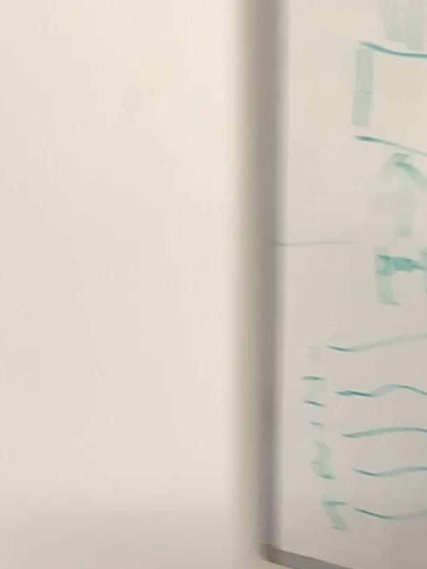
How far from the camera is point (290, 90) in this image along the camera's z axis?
97 centimetres

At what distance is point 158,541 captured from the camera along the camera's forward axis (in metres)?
1.20

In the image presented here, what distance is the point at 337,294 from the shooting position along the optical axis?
100 cm

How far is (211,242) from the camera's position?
42.2 inches

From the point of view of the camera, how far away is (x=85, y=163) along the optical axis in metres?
1.12

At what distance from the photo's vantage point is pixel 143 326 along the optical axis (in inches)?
44.8

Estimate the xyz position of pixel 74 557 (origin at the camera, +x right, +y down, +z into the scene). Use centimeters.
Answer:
(-16, 31, 127)

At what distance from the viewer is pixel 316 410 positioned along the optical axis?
104 centimetres

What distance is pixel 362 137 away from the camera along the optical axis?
0.95m

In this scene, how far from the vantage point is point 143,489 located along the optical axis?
119 cm

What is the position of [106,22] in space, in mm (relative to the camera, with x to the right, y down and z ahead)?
(-101, -248, 1070)

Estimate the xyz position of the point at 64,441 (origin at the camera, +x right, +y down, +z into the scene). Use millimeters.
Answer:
(-164, 174, 1230)
